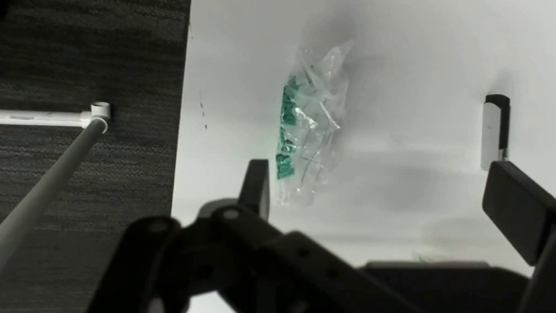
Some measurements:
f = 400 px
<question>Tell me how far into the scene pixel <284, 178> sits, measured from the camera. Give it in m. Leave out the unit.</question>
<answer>0.258</answer>
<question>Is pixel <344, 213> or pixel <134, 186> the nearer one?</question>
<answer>pixel <344, 213></answer>
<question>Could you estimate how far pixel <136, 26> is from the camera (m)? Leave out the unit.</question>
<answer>0.941</answer>
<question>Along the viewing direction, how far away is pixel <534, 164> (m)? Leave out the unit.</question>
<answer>0.290</answer>
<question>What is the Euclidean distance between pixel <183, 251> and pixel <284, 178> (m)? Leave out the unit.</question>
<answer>0.153</answer>
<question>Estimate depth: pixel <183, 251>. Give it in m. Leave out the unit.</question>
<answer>0.108</answer>
